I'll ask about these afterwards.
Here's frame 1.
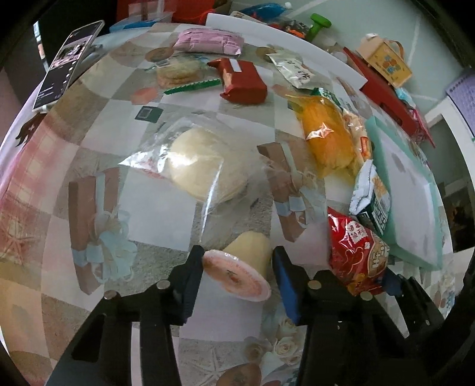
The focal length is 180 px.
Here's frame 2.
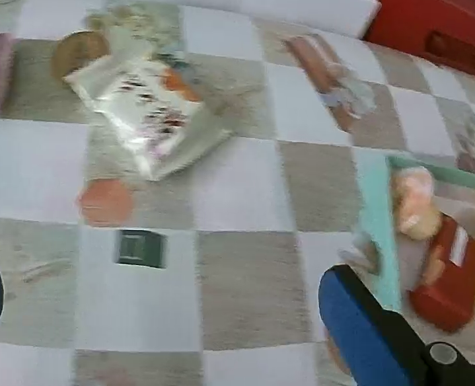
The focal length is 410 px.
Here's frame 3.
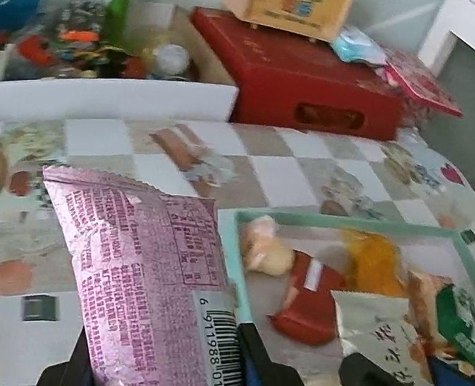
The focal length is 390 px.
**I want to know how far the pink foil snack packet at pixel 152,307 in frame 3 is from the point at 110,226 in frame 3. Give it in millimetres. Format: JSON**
{"result_mm": 25}

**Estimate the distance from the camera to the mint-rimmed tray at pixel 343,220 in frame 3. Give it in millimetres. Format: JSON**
{"result_mm": 353}

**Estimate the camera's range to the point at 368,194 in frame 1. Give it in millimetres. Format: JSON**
{"result_mm": 137}

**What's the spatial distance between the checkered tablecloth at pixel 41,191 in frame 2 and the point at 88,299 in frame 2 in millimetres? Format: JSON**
{"result_mm": 65}

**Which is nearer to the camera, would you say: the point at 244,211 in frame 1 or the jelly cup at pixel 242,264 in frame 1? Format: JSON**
{"result": "jelly cup at pixel 242,264 in frame 1"}

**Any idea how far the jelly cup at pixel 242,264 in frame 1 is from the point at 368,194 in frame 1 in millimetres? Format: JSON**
{"result_mm": 132}

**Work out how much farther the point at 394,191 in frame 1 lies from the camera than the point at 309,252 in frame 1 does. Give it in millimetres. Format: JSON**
{"result_mm": 68}

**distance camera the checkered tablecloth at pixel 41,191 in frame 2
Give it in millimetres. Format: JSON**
{"result_mm": 202}

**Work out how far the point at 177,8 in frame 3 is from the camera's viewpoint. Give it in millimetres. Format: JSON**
{"result_mm": 643}

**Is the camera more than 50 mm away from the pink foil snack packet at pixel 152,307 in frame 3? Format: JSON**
{"result": true}

